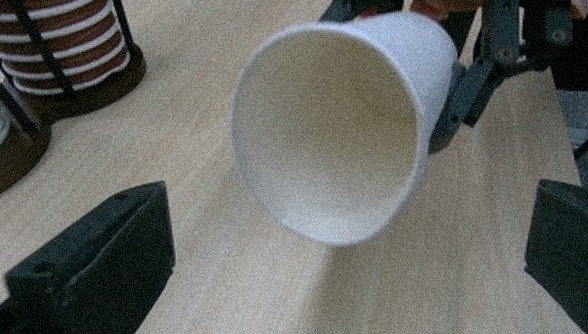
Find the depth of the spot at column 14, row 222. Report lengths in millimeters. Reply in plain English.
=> From where the picture was taken, the spot at column 14, row 222 is about 227 mm away.
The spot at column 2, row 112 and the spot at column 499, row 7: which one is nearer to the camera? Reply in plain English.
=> Measured from the camera, the closer of the spot at column 2, row 112 and the spot at column 499, row 7 is the spot at column 499, row 7.
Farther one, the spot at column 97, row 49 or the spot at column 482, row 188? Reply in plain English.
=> Between the spot at column 97, row 49 and the spot at column 482, row 188, the one lying at greater depth is the spot at column 97, row 49.
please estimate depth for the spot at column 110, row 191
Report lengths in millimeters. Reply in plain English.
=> The spot at column 110, row 191 appears at a camera distance of 238 mm.
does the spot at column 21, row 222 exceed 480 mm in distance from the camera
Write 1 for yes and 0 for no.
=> 0
